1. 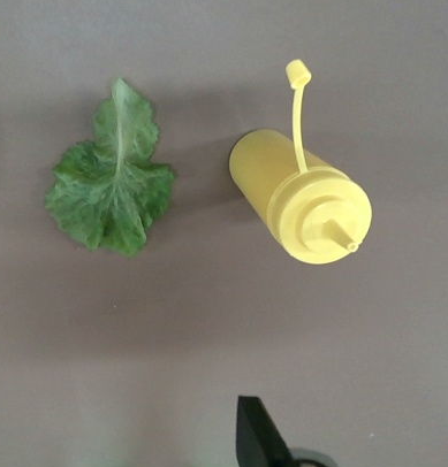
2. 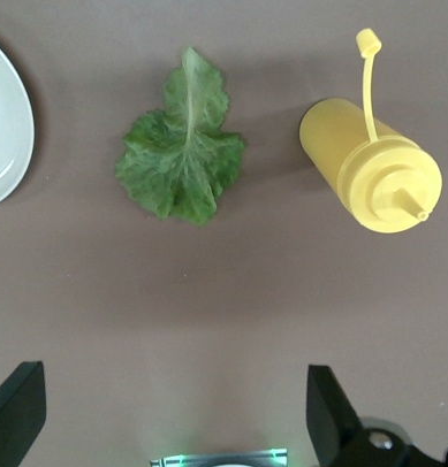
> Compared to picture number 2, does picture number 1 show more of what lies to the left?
No.
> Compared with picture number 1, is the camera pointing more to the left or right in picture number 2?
Left.
